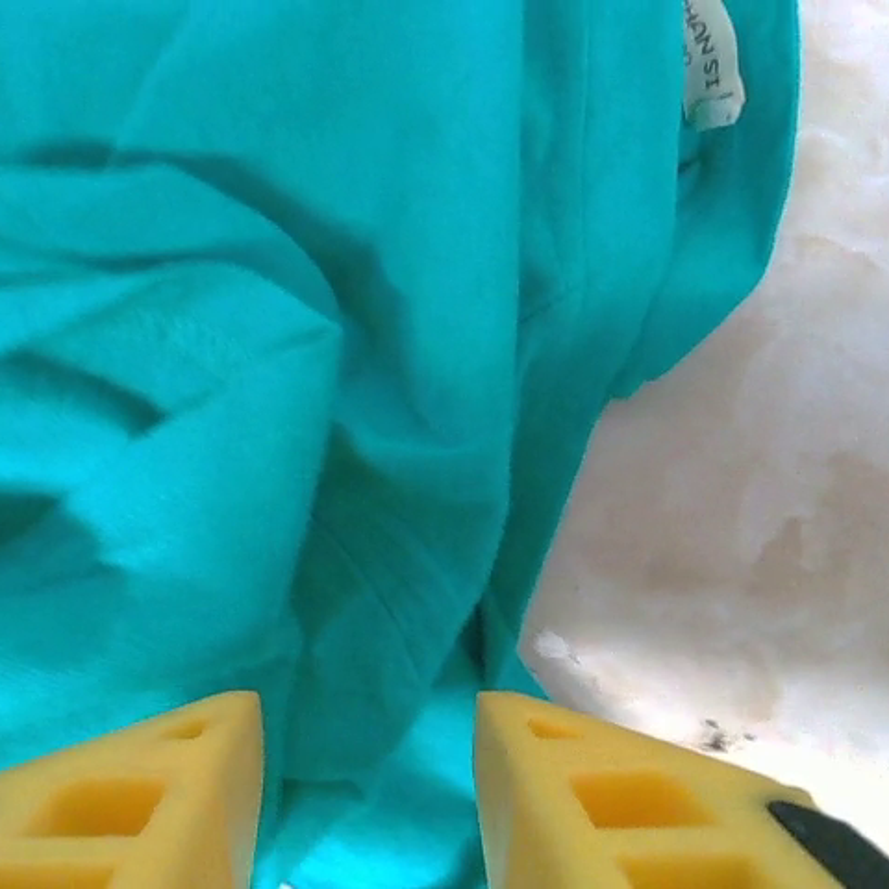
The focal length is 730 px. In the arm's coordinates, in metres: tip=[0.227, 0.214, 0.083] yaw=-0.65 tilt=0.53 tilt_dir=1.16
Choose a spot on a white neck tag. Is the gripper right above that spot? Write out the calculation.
White neck tag: pixel (712, 56)
Where the gripper would land: (391, 676)
Gap right in the picture ≈ 0.063 m
Gap up in the picture ≈ 0.120 m
Picture right, in the arm's axes = (cos(yaw), sin(yaw)) = (cos(-0.65), sin(-0.65)) = (0.796, -0.605)
Picture up, in the arm's axes = (-sin(yaw), cos(yaw)) = (0.605, 0.796)
Move = gap right × picture right + gap up × picture up = 0.063 × (0.796, -0.605) + 0.120 × (0.605, 0.796) = (0.123, 0.057) m
Target = tip + move = (0.227, 0.214) + (0.123, 0.057) = (0.350, 0.271) m
Distance to move = √(0.123² + 0.057²) = 0.136 m
Lined up (within 0.02 m)? 0.136 ≥ 0.02, so no
